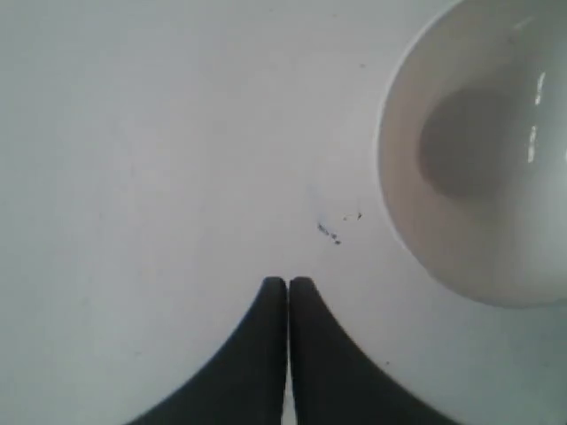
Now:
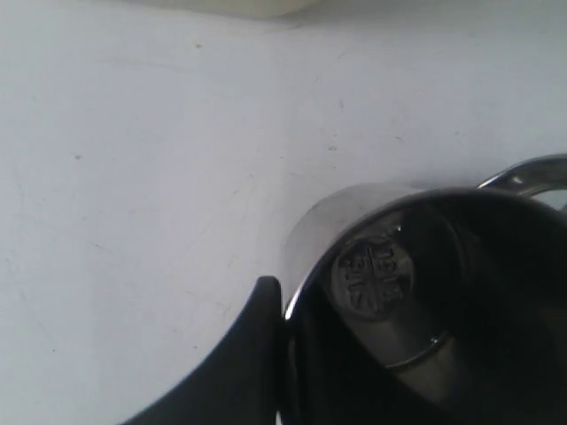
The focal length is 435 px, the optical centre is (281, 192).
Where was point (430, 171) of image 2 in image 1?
out of view
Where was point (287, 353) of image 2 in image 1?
on the gripper
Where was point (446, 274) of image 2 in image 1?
out of view
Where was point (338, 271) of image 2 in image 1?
out of view
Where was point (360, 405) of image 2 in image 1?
on the gripper
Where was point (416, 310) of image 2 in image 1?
out of view
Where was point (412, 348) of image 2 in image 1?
out of view
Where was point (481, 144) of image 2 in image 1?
out of view
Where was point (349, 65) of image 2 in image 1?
out of view
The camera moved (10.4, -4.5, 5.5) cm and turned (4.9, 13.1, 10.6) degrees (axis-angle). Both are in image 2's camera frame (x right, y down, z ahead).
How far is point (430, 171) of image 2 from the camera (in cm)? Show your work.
In image 1: out of view, so can't triangulate
Estimated depth ≈ 21.9 cm
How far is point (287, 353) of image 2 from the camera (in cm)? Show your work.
In image 1: it moves with the camera, so can't triangulate
Estimated depth ≈ 9.8 cm
